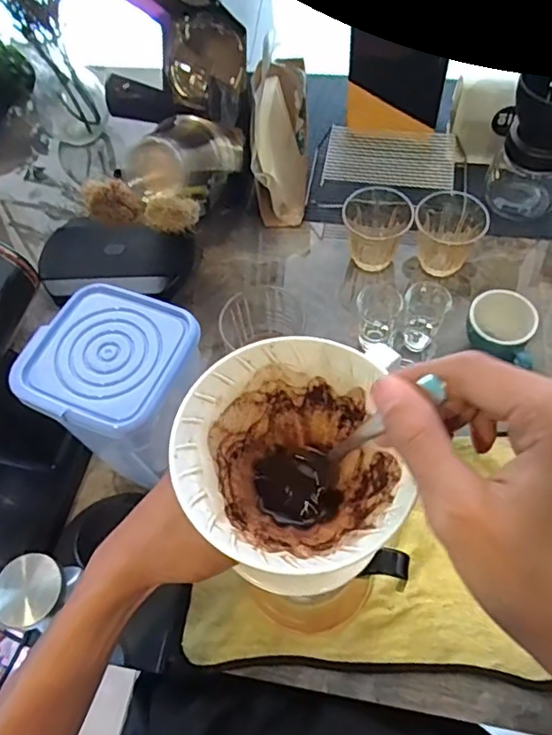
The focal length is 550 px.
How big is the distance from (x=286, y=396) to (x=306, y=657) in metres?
0.271

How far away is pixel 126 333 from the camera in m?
0.391

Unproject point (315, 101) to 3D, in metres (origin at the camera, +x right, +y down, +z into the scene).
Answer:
(0.051, -0.343, 0.710)

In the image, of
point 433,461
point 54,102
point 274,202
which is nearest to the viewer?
point 433,461

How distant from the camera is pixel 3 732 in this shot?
0.926 ft

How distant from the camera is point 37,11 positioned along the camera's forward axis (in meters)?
0.662

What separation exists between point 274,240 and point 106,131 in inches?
12.91

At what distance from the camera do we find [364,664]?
44.8 centimetres

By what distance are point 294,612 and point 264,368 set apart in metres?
0.253

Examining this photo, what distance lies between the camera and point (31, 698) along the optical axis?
0.937ft

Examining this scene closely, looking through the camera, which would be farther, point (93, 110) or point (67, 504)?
point (93, 110)

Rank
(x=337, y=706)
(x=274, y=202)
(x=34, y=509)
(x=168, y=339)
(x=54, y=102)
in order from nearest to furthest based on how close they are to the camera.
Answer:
(x=168, y=339) → (x=337, y=706) → (x=34, y=509) → (x=274, y=202) → (x=54, y=102)

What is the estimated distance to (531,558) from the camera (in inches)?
6.94

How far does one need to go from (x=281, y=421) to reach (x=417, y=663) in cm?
27.6

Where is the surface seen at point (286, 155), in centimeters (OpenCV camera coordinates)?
(1.2, -25.6, 66.5)

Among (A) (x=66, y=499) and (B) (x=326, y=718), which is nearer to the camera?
(B) (x=326, y=718)

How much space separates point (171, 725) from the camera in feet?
1.329

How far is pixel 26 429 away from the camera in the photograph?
54.2cm

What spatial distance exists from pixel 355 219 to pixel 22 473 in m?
0.439

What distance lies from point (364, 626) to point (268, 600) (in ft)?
0.272

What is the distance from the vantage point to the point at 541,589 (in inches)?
6.86

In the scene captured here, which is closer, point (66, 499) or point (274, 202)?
point (66, 499)

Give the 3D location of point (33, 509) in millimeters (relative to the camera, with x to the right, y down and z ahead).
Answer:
(-230, 135, 525)
